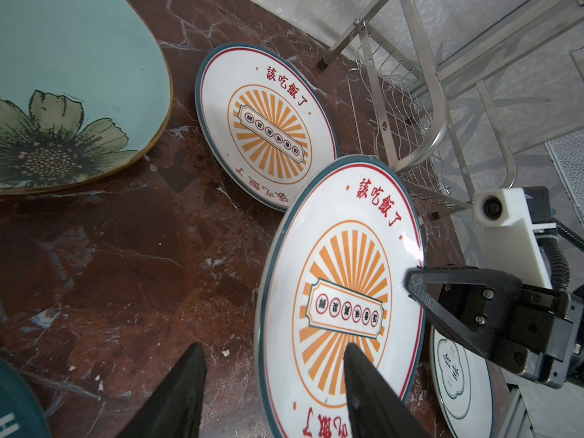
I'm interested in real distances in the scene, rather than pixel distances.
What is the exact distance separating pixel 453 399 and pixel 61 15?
2.087 feet

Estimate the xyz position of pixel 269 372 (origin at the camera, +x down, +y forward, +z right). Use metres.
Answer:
(0.064, 0.110, -0.010)

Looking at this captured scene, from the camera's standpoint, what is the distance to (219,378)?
0.20 metres

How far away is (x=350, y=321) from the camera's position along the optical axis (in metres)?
0.17

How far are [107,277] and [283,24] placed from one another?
1.364ft

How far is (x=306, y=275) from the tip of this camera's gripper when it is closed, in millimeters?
50

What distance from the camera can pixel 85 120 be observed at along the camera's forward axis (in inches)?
6.86

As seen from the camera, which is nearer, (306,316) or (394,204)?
(306,316)

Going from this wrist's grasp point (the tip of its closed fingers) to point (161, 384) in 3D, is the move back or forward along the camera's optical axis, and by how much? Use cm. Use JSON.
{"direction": "back", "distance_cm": 2.3}

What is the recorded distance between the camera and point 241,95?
0.936 feet

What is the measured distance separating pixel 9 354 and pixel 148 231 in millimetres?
98

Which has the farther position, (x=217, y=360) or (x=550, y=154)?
(x=550, y=154)

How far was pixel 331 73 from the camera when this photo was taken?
448 mm

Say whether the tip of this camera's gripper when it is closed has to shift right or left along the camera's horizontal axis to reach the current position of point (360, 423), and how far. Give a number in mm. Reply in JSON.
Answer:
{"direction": "right", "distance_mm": 28}

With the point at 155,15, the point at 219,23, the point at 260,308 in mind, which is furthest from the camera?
the point at 219,23

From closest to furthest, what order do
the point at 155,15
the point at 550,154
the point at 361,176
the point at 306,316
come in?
the point at 306,316
the point at 361,176
the point at 155,15
the point at 550,154

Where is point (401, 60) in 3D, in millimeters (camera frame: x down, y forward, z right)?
(-273, 463, 200)

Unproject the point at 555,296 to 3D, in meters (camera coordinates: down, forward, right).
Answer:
(0.054, 0.195, 0.196)

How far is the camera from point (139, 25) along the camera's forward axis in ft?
0.68

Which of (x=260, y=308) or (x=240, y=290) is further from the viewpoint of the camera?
(x=240, y=290)

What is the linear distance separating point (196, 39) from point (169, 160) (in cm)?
15.2

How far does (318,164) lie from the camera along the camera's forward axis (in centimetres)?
33.9

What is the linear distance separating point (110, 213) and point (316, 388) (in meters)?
0.18

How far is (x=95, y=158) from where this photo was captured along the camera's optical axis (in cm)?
16.6

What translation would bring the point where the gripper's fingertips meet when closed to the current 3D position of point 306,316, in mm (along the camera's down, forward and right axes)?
(0, 44, 14)

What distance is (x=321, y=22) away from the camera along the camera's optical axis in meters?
0.47

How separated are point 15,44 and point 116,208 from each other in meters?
0.12
